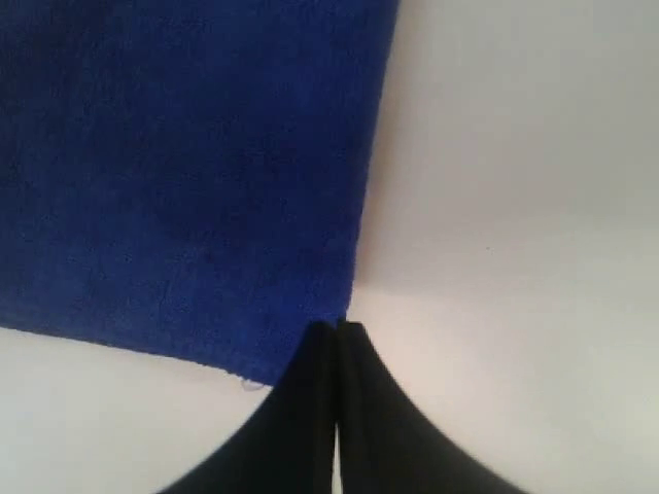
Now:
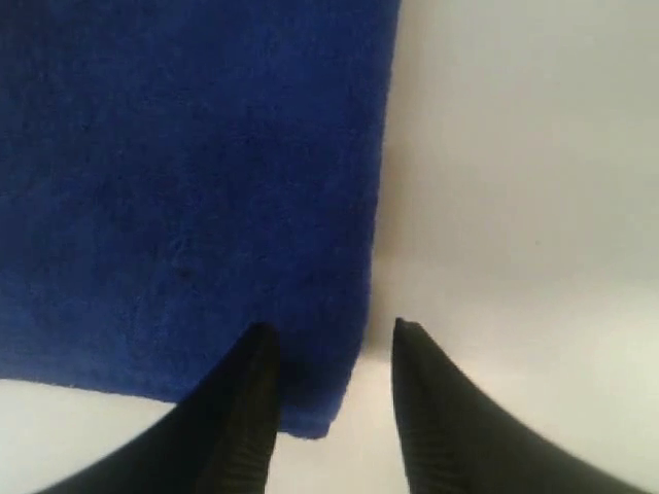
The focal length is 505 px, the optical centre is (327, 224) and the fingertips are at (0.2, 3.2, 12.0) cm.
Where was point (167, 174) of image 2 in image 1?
[200, 178]
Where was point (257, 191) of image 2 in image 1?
[271, 196]
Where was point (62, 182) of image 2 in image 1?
[118, 180]
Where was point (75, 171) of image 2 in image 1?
[129, 172]
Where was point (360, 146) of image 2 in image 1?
[350, 167]
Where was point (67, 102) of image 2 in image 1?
[126, 118]
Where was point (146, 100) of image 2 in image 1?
[188, 120]
